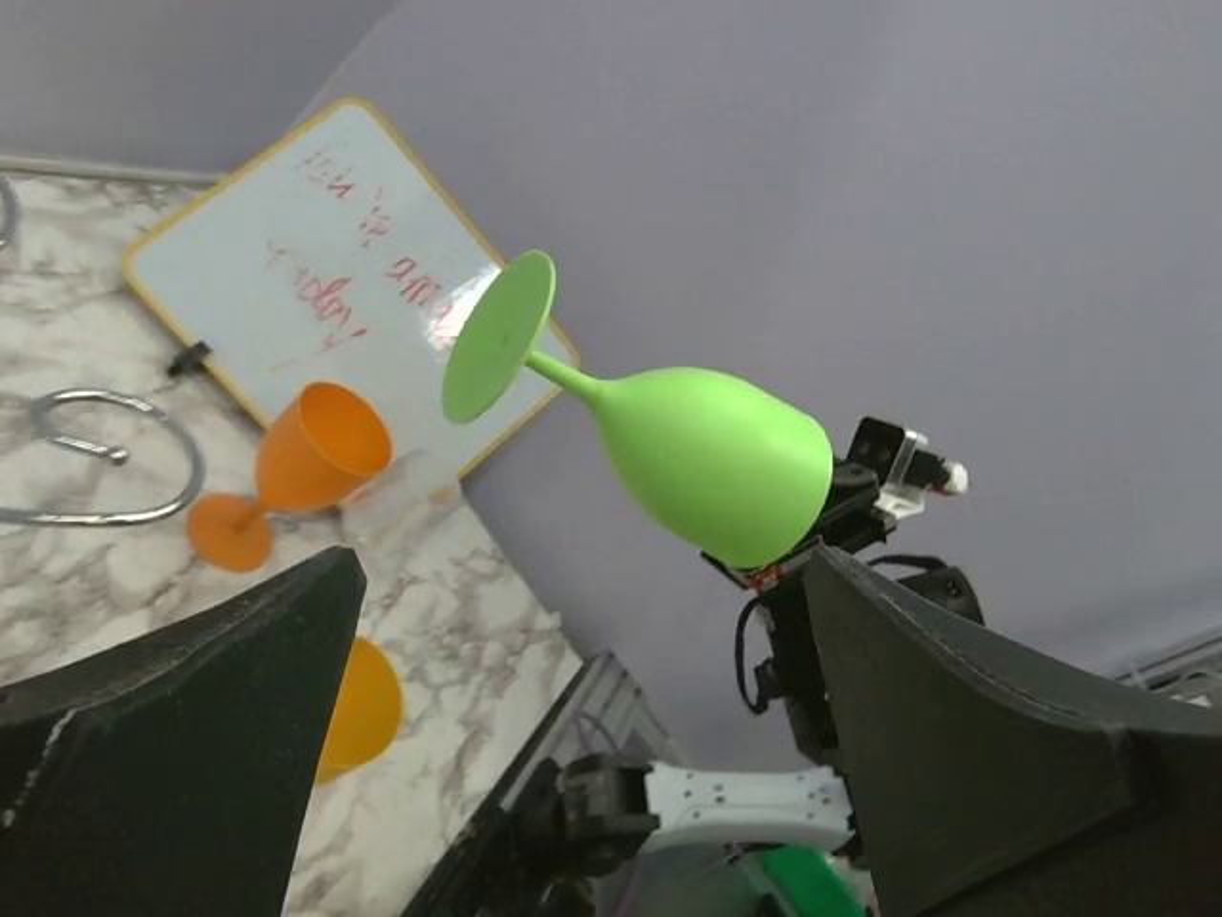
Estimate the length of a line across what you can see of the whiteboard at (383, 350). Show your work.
Real size ≈ 34.7 cm
Endpoints: (234, 175), (478, 461)
Size in the image = sqrt((478 - 234)^2 + (461 - 175)^2) = 376 px
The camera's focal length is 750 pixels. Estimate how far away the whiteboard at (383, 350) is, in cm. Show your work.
Depth = focal length * real size / size in the image = 750 * 34.7 / 376 = 69.2 cm
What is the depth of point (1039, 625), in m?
0.784
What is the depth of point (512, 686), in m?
0.803
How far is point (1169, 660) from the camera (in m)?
0.734
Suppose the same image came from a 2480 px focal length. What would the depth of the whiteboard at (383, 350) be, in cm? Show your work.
Depth = focal length * real size / size in the image = 2480 * 34.7 / 376 = 228.9 cm
